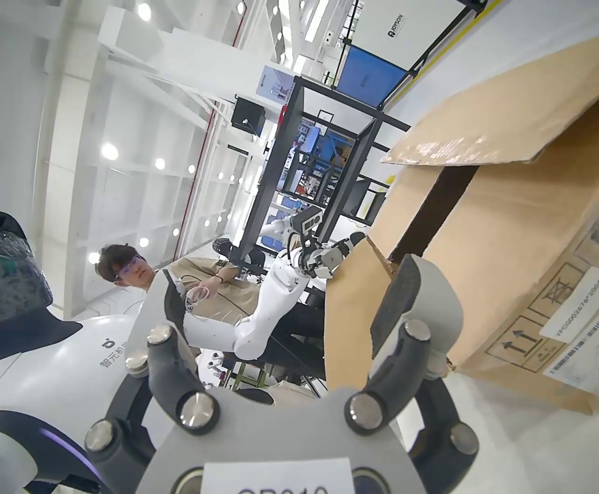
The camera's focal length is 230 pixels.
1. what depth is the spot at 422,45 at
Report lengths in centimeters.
~247.5 centimeters
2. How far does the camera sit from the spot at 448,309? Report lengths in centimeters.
~7.6 centimeters
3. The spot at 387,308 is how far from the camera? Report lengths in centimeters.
~9.5 centimeters
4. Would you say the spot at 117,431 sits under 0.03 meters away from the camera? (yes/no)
no
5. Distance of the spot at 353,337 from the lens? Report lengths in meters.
~0.290 meters
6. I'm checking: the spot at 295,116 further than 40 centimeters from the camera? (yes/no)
yes
